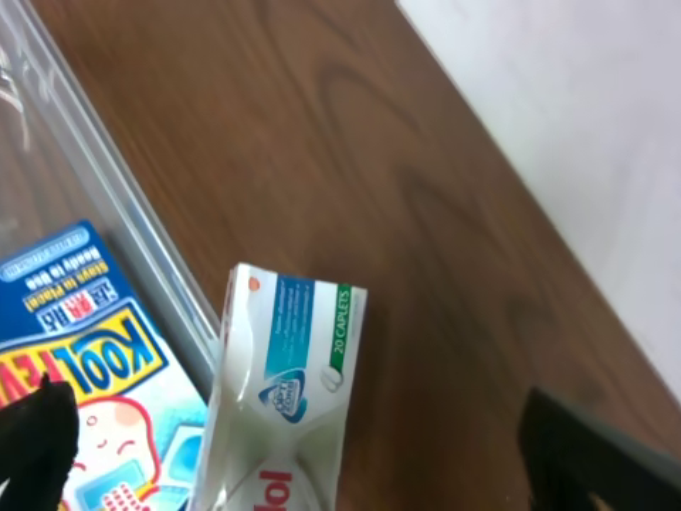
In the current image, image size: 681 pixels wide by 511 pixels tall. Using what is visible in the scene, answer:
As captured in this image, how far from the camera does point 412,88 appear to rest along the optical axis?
0.39 m

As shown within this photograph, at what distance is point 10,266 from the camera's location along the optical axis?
21.0 cm

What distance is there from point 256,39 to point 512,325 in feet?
0.97

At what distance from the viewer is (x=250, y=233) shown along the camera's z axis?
30.3cm

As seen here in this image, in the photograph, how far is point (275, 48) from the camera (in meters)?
0.34

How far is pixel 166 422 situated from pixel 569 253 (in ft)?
1.17

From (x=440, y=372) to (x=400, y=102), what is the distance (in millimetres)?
214

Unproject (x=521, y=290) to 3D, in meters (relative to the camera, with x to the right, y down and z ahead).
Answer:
(0.146, 0.028, 0.389)

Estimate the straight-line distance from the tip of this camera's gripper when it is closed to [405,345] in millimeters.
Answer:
246

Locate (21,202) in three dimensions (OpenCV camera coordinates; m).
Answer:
(-0.184, -0.031, 0.247)

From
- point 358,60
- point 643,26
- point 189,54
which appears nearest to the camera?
point 643,26

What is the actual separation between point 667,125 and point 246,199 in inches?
10.42

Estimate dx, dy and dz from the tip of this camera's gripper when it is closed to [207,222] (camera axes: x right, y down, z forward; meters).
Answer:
(-0.077, -0.056, 0.198)

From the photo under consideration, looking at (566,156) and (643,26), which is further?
(566,156)

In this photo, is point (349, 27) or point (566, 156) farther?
point (349, 27)

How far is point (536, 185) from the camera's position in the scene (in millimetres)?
387

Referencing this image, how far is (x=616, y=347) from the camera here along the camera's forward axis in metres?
0.42

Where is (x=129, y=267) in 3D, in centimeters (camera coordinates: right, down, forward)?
(-12.6, 0.7, 26.3)

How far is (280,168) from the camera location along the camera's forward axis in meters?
0.32

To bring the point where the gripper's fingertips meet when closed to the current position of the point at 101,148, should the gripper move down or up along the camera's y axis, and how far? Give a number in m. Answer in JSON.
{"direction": "up", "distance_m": 0.101}

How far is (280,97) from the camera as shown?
1.100ft

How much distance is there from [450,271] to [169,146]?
0.22 meters

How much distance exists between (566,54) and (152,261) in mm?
300

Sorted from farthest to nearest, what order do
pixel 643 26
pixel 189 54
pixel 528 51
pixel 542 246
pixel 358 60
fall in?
pixel 542 246 → pixel 358 60 → pixel 528 51 → pixel 189 54 → pixel 643 26

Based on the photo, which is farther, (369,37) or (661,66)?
(369,37)

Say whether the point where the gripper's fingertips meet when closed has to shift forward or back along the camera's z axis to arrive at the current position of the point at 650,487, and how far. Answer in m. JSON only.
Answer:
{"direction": "back", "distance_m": 0.028}

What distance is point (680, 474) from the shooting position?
6.7 cm
